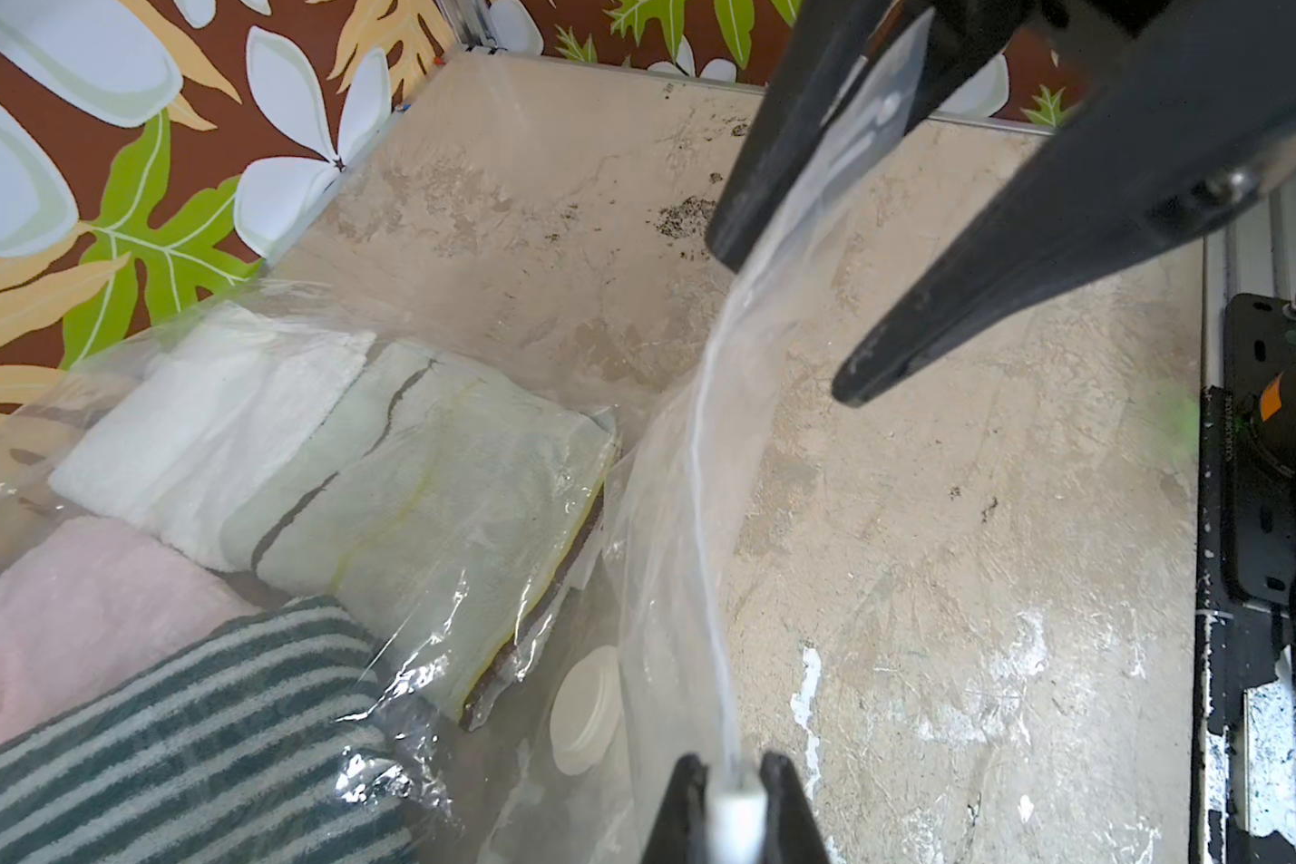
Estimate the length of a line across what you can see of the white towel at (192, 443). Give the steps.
Actual span ≈ 15.5 cm
Edges: (142, 528), (269, 317)
Span in pixels = √((269 − 142)² + (528 − 317)²) = 246 px
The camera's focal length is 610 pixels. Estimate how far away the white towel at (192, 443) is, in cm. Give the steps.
Distance from the camera = focal length × actual span ÷ span in pixels = 610 × 15.5 ÷ 246 = 38.4 cm
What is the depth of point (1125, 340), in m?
0.411
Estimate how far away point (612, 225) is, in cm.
50.2
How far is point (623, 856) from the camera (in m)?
0.299
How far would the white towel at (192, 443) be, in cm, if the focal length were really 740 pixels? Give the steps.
Distance from the camera = focal length × actual span ÷ span in pixels = 740 × 15.5 ÷ 246 = 46.6 cm
